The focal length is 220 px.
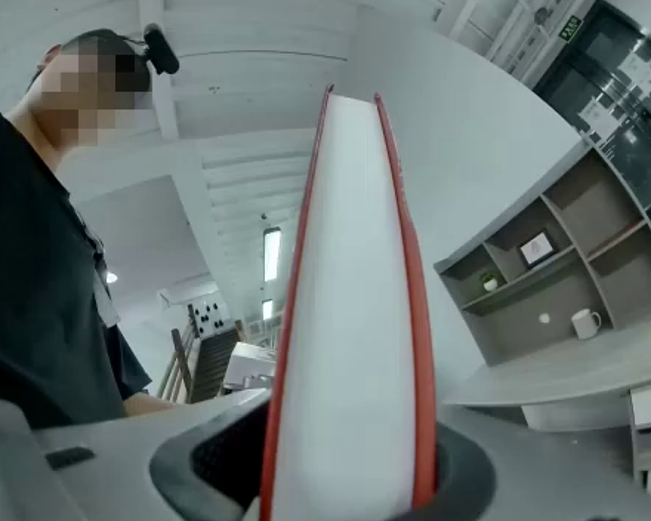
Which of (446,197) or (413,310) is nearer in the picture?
(413,310)

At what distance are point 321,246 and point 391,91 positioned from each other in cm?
157.3

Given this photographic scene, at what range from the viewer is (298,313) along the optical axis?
0.083 meters

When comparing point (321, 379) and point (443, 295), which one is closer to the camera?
point (321, 379)

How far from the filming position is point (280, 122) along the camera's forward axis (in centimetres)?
165.4

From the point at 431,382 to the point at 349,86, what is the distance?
1979mm

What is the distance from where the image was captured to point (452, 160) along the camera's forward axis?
101.5 centimetres

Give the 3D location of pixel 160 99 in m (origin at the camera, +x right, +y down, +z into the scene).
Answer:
(-1.004, -1.018, 1.049)

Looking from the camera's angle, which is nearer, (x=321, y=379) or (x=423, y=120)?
(x=321, y=379)

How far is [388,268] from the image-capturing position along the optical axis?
0.095 m

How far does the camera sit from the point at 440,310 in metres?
1.330

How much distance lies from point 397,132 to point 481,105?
21.83 inches

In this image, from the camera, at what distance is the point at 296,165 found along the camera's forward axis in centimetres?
222.7

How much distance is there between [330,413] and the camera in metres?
0.065

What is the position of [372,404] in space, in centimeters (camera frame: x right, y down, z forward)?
(1.6, 5.0, 6.7)

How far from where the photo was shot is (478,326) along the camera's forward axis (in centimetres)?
99.8

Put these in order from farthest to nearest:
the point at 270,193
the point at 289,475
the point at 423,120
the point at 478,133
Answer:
1. the point at 270,193
2. the point at 423,120
3. the point at 478,133
4. the point at 289,475

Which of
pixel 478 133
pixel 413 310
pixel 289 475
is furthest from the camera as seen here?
pixel 478 133

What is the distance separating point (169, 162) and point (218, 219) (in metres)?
1.026

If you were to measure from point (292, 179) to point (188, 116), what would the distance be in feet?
4.062

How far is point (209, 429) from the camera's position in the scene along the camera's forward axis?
5.8cm

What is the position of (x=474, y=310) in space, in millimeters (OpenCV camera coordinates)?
(780, 246, 1028)

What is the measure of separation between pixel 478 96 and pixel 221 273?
3174 mm
